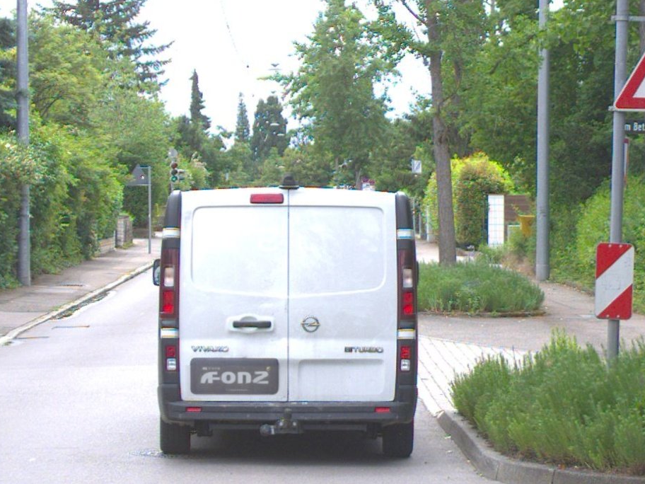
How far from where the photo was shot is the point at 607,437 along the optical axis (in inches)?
595

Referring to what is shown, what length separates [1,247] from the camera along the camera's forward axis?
4849 centimetres

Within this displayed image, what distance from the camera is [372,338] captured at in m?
16.4

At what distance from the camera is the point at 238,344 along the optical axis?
16.4m

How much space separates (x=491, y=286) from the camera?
129 ft

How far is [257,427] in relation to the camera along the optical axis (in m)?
16.3

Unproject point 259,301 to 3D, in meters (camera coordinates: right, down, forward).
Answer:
(-0.43, 0.39, 16.37)

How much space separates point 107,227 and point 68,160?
16.7 m

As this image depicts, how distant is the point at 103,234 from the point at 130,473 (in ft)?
181

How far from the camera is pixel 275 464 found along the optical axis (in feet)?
55.3

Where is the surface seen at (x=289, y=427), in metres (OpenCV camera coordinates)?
(-0.22, 1.23, 16.26)

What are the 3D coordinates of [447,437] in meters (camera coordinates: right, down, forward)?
(1.00, 1.55, 19.29)

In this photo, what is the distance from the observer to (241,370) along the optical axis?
53.6 feet

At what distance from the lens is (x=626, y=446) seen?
49.3 ft

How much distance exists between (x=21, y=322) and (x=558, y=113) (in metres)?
24.4

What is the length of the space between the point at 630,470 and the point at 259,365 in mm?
2728
